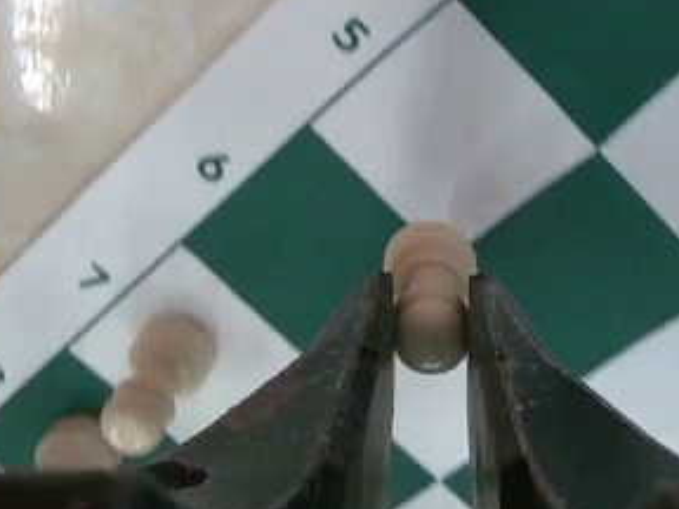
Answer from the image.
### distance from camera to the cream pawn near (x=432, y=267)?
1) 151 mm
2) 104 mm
1

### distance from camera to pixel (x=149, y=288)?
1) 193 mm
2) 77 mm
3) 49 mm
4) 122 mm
1

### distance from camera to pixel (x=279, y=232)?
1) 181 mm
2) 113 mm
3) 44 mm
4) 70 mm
1

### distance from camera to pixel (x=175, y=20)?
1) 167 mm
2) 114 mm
1

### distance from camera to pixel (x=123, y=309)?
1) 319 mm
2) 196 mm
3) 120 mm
2

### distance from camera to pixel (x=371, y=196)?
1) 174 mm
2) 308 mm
1

